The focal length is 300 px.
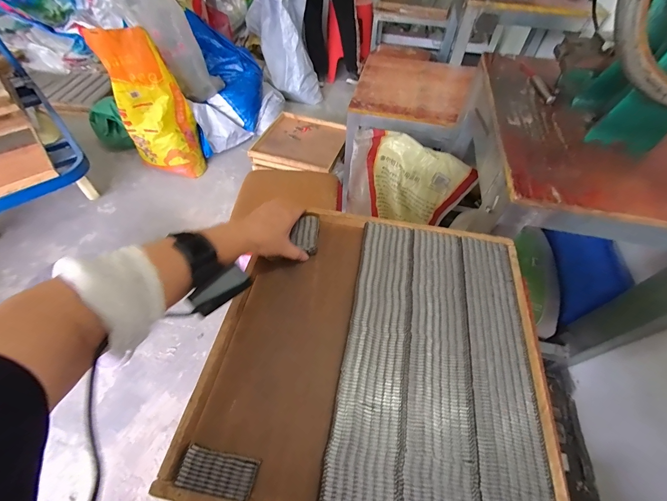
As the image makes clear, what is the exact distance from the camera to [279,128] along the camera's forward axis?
154.3cm

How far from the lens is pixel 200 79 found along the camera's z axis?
1.498m

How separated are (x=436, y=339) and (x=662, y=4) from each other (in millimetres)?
663

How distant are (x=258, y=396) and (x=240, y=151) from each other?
162.7cm

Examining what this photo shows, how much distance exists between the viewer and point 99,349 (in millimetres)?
275

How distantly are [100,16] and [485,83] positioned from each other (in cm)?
172.9

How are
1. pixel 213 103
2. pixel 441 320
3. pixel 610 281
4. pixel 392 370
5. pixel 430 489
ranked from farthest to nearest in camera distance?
pixel 213 103 > pixel 610 281 > pixel 441 320 > pixel 392 370 > pixel 430 489

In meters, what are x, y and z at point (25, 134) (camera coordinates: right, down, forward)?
(-1.289, -0.488, 1.264)

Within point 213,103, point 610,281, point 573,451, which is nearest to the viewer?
point 610,281

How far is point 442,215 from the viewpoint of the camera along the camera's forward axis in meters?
1.026

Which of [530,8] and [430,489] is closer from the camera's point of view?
[430,489]

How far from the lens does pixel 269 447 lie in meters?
0.340

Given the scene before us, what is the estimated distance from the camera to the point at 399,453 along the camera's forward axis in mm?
312

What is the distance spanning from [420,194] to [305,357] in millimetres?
698

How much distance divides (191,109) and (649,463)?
2.091 metres

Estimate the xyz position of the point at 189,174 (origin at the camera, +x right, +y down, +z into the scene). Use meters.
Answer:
(-0.763, -0.400, 1.585)

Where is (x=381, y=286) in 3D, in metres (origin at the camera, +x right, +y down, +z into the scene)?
(0.072, 0.053, 0.434)

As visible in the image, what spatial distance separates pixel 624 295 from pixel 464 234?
0.630 m

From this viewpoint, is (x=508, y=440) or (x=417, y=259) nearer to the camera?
(x=508, y=440)

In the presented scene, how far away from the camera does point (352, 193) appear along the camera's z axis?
917 millimetres

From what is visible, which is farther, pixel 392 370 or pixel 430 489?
pixel 392 370

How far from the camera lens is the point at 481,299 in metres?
0.420

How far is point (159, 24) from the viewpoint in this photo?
1286 mm
